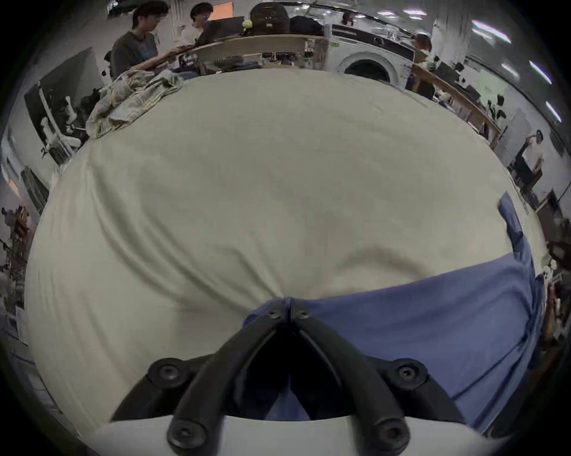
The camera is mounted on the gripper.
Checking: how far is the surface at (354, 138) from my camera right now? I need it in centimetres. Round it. 17 cm
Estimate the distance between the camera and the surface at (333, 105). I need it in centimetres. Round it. 22 cm
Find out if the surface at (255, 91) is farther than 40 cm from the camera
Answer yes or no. No
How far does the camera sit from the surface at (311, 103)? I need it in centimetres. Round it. 22 cm
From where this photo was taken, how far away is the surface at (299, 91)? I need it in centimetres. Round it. 26 cm
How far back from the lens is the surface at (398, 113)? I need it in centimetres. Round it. 24 cm
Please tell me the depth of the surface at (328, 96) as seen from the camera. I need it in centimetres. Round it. 25 cm
